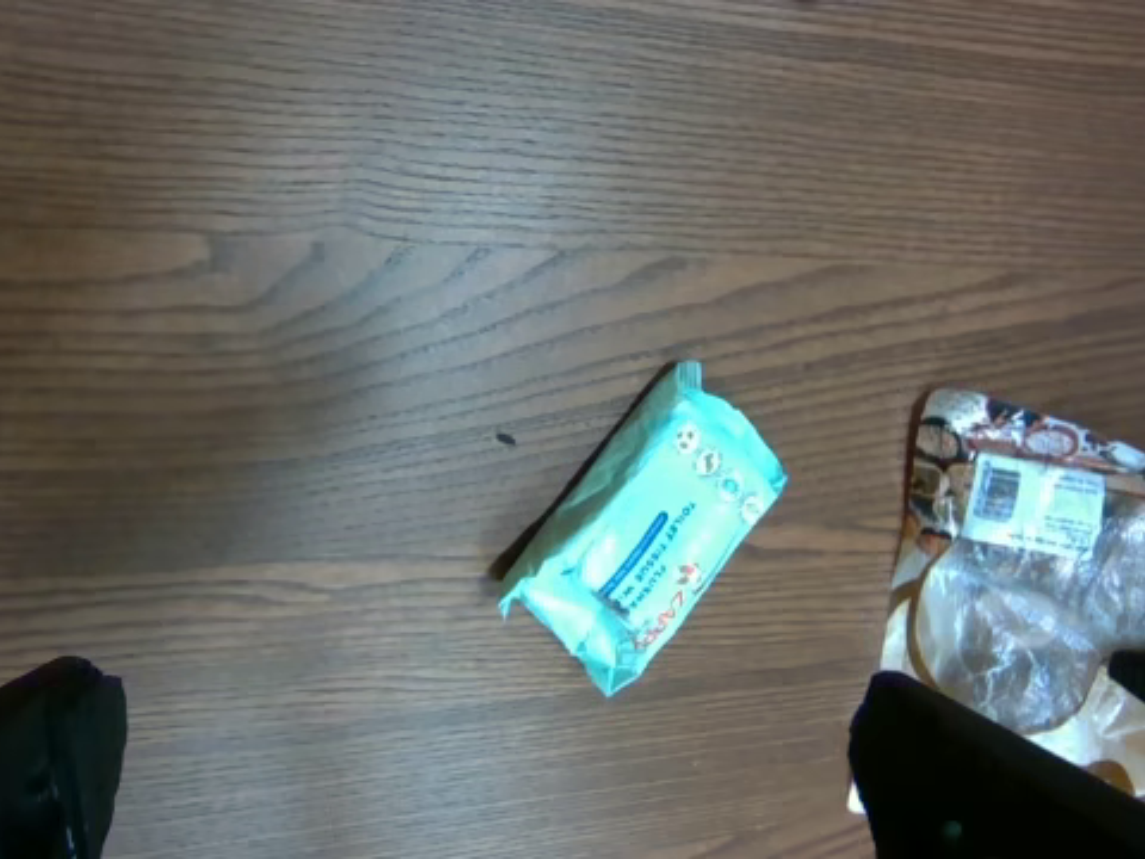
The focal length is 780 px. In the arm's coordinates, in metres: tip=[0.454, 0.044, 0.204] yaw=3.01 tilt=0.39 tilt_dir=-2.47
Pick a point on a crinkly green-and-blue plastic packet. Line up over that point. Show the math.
Crinkly green-and-blue plastic packet: at (638, 538)
Going straight down, the gripper lands at: (327, 422)
Gap right in the image ≈ 0.118 m
Gap up in the image ≈ -0.047 m
Image right, in the arm's axes = (cos(yaw), sin(yaw)) = (cos(3.01), sin(3.01)) = (-0.991, 0.131)
Image up, in the arm's axes = (-sin(yaw), cos(yaw)) = (-0.131, -0.991)
Move = gap right * image right + gap up * image up = 0.118 * (-0.991, 0.131) + (-0.047) * (-0.131, -0.991) = (-0.111, 0.062) m
New position = tip + move = (0.454, 0.044) + (-0.111, 0.062) = (0.343, 0.106) m
Distance to move = sqrt((-0.111)^2 + 0.062^2) = 0.127 m
Already lined up (within 0.02 m)? 0.127 >= 0.02, so no
